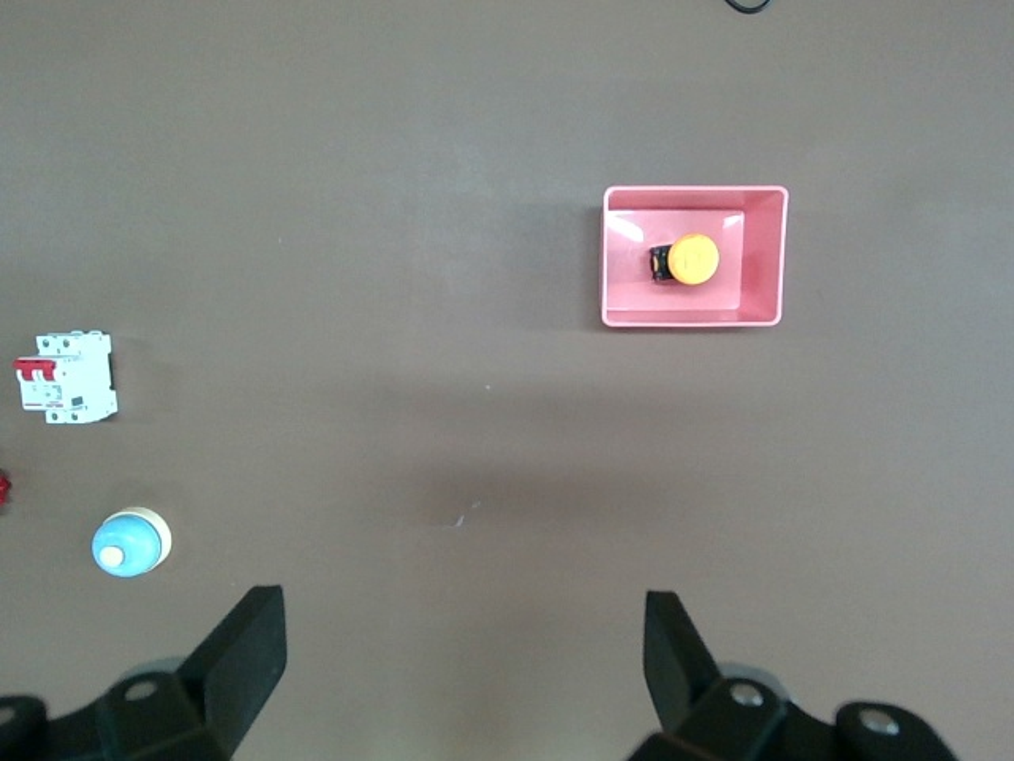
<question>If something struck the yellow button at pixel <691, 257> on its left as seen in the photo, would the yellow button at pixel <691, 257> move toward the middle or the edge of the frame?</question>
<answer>the edge</answer>
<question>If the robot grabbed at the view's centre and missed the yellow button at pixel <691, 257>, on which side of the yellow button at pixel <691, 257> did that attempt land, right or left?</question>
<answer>left</answer>
